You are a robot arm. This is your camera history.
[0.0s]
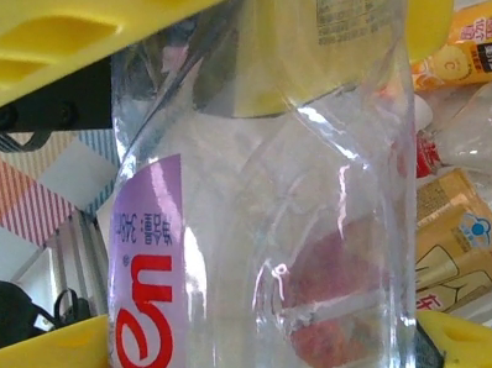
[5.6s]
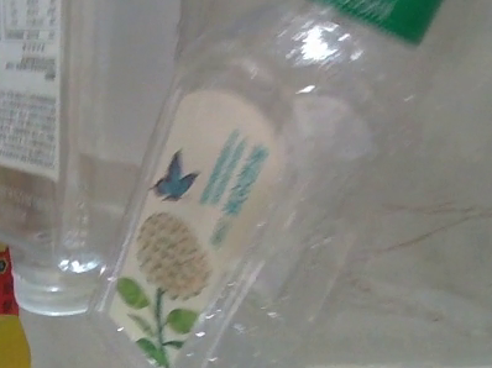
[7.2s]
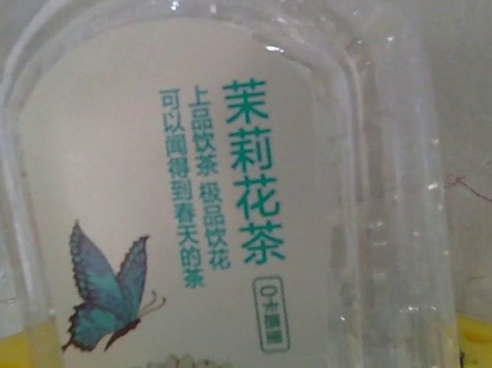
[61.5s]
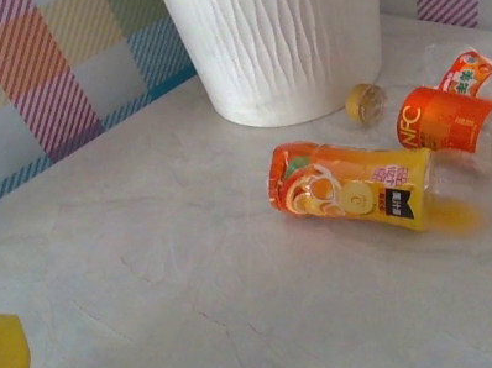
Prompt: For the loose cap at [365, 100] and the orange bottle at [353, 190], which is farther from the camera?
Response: the loose cap

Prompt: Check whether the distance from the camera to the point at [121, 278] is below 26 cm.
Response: no

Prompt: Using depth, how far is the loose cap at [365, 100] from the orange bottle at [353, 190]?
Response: 13.7 cm

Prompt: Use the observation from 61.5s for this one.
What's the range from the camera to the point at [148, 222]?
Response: 48.1 cm

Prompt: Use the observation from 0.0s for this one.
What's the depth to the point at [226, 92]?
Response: 7.5 cm

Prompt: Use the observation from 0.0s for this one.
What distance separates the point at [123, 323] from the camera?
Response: 7.4 cm

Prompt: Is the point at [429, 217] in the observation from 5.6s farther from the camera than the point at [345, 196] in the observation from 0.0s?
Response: yes

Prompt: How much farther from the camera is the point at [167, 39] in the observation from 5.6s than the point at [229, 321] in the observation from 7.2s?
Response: 13.3 cm

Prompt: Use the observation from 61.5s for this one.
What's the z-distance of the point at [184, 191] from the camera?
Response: 50.2 cm

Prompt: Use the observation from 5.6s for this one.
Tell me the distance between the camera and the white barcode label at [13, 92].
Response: 17.2 cm

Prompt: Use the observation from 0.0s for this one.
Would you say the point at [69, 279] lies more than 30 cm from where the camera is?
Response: yes

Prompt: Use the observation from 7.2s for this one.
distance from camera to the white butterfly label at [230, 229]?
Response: 6.1 cm

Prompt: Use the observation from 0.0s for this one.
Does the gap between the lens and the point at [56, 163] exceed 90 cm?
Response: no

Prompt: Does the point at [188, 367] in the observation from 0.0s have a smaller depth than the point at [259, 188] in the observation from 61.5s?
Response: yes

